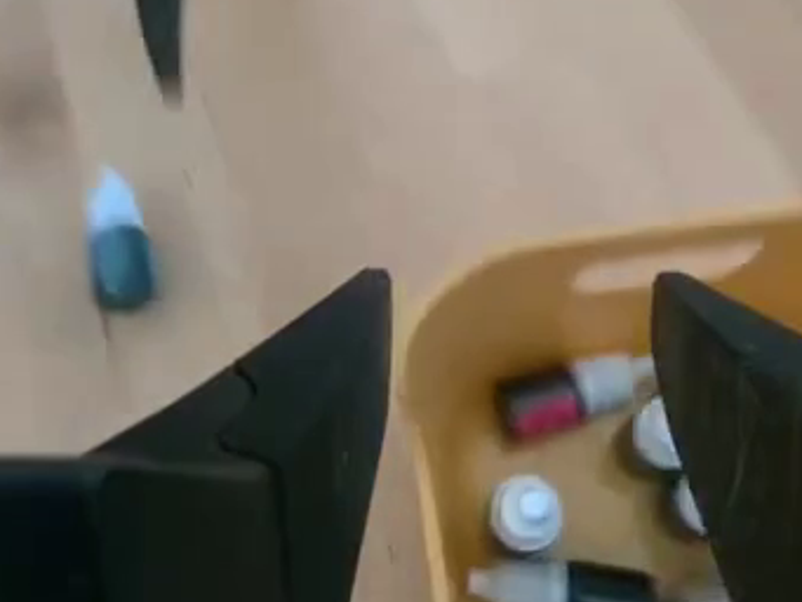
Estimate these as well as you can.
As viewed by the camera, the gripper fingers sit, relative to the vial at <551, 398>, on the left.
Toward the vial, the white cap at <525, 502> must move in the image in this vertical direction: up.
